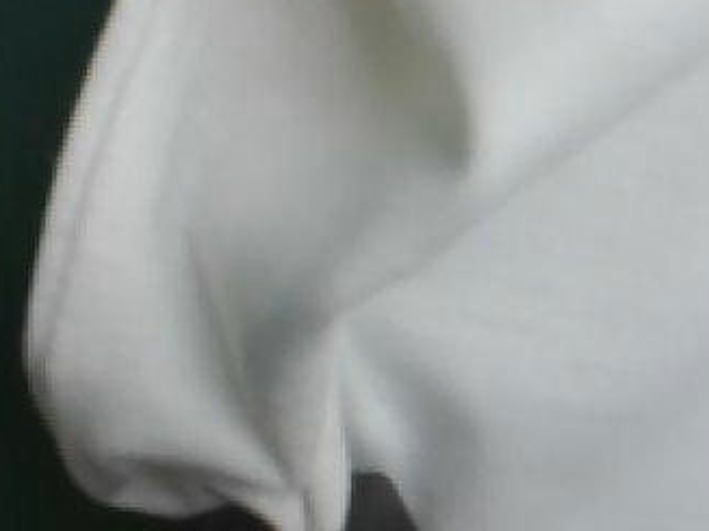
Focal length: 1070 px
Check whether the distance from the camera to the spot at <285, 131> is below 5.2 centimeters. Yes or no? No
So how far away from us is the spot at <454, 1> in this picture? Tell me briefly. 10.6 centimeters, roughly.
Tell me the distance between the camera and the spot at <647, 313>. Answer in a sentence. The depth is 11.8 centimeters.
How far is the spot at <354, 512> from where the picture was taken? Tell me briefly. Estimated at 10.5 centimeters.
